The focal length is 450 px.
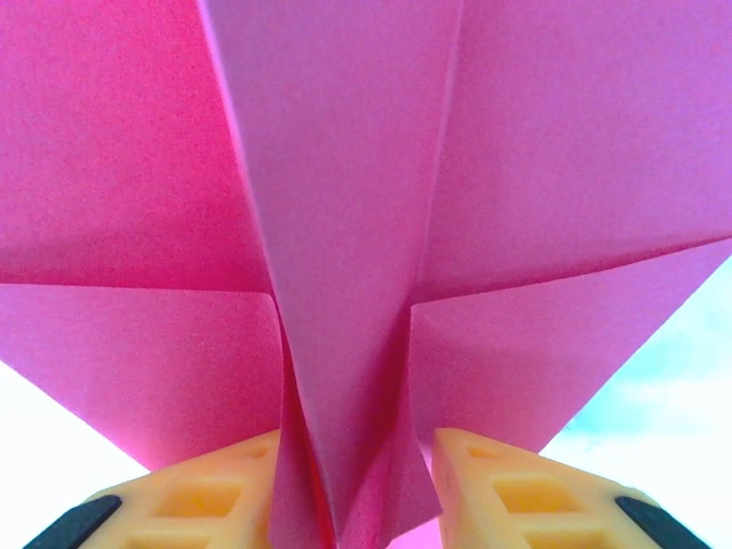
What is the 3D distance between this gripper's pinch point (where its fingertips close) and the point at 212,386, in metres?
0.04

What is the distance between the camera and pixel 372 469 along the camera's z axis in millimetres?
99

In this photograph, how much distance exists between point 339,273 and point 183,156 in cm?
3.8

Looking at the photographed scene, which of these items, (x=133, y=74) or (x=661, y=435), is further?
(x=661, y=435)

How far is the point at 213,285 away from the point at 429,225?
0.04 meters

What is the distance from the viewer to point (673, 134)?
0.275 ft

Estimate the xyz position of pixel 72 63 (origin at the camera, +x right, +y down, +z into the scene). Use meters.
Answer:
(-0.052, -0.038, 0.078)

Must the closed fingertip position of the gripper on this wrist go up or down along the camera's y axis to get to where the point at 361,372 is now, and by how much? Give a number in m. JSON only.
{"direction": "up", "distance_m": 0.017}

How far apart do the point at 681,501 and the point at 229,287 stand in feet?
0.38

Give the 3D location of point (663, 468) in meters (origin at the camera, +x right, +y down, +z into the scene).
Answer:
(0.070, 0.044, 0.105)

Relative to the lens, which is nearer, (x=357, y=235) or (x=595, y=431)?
(x=357, y=235)

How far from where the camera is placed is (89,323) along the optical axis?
0.311 feet

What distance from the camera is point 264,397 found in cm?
9.6

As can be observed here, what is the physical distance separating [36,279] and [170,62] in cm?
5.3

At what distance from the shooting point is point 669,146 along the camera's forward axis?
0.09 metres

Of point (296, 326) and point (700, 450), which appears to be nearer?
point (296, 326)

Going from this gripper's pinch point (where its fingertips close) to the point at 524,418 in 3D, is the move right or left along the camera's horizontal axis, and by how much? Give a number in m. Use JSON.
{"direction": "right", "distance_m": 0.034}

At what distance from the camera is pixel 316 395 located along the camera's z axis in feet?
0.27

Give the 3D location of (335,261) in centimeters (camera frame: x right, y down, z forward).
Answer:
(-0.5, -0.3, 7.6)

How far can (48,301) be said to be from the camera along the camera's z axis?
0.09 m

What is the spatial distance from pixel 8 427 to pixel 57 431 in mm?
12

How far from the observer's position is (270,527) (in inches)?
2.54

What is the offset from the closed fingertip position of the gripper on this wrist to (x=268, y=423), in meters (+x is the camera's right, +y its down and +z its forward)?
(-0.022, -0.004, 0.005)

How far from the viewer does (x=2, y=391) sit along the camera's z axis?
0.10 meters
